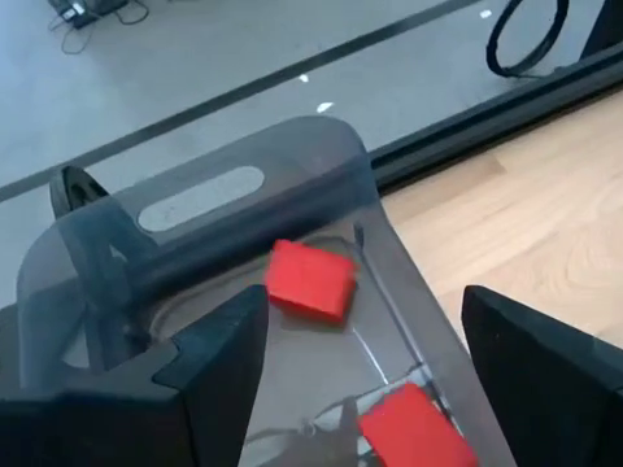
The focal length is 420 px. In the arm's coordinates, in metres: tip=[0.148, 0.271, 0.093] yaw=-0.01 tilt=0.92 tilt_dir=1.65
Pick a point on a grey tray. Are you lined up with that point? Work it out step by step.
Grey tray: pixel (232, 195)
Going straight down, the gripper lands at: (373, 393)
Gap right in the picture ≈ -0.058 m
Gap up in the picture ≈ 0.075 m
Picture right, in the arm's axes = (cos(yaw), sin(yaw)) = (cos(-0.01), sin(-0.01)) = (1.000, -0.010)
Picture up, in the arm's axes = (-sin(yaw), cos(yaw)) = (0.010, 1.000)
Move = gap right × picture right + gap up × picture up = -0.058 × (1.000, -0.010) + 0.075 × (0.010, 1.000) = (-0.057, 0.076) m
Target = tip + move = (0.148, 0.271) + (-0.057, 0.076) = (0.091, 0.347) m
Distance to move = √((-0.057)² + 0.076²) = 0.095 m
Lined up (within 0.02 m)? 0.095 ≥ 0.02, so no
